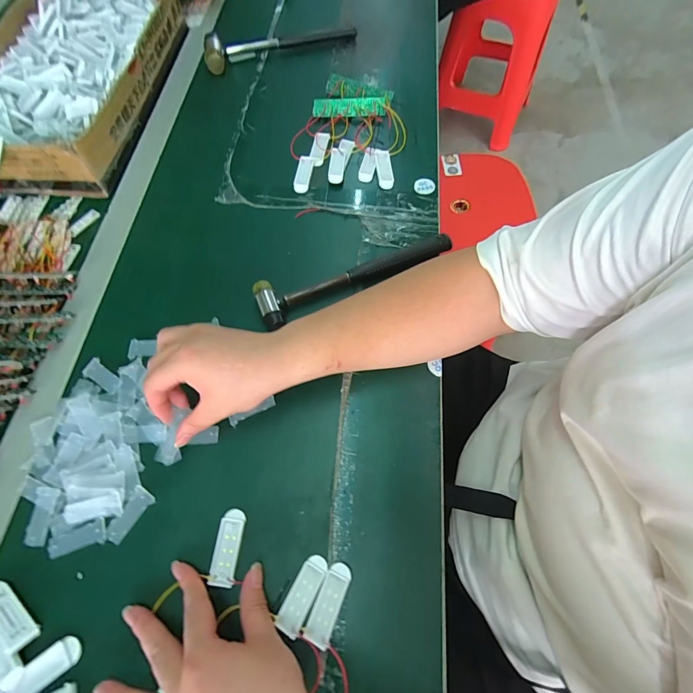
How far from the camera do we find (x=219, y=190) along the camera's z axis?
482mm

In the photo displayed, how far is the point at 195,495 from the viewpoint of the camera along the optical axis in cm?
33.4

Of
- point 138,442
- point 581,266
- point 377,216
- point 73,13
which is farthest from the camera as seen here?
point 73,13

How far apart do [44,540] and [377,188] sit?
52.0 cm

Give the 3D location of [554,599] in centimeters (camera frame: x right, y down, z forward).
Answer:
(16.6, 20.2, 28.2)

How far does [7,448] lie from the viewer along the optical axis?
35.1 cm

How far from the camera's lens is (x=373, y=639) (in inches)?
11.43

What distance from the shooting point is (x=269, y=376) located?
302mm

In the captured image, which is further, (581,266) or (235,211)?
(235,211)

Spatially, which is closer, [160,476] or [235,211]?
[160,476]

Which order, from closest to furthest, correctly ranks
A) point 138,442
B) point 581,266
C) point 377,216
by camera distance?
point 581,266
point 138,442
point 377,216

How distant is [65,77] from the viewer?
20.36 inches

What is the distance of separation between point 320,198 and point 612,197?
32.7cm

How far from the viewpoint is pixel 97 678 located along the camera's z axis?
0.277 m

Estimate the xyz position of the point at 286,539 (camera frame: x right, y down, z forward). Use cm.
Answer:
(-5.4, 17.2, 31.6)

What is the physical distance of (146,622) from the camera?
0.932 feet

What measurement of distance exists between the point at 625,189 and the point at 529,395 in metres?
0.236

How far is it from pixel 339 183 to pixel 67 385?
15.72 inches

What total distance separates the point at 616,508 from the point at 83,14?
922 mm

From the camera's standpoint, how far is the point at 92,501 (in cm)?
32.3

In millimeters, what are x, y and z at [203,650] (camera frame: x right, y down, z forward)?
(-99, 211, 246)

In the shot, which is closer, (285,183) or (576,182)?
(285,183)

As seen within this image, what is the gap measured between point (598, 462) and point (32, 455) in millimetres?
504
